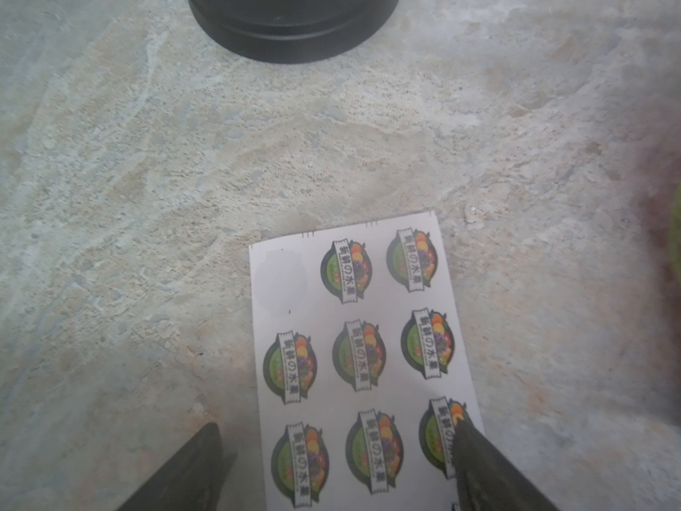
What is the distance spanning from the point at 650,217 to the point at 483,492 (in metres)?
0.117

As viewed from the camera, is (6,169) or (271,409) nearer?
(271,409)

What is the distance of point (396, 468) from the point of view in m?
0.089

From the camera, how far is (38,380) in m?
0.100

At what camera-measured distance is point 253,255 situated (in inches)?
4.42

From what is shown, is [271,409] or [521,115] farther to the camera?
[521,115]

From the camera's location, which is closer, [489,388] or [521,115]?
[489,388]

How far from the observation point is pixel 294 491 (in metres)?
0.087

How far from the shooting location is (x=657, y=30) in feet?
0.462

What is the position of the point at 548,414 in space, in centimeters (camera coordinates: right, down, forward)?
(6.8, 4.9, 9.4)

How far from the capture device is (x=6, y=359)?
0.336 feet

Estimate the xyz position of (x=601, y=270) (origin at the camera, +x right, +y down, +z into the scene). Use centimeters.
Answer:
(9.7, 0.5, 10.8)

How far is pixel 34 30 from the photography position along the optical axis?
0.150 m

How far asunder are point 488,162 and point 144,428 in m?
0.159

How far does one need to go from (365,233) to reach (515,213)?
0.060 meters

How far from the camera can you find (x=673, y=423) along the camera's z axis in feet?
0.303

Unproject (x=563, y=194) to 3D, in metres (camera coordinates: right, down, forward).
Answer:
(0.089, -0.023, 0.118)

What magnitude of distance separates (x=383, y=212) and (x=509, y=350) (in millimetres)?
65

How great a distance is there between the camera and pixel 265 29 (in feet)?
0.440

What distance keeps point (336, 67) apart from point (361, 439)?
14.7 centimetres

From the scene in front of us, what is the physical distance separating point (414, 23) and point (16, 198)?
19.5 centimetres
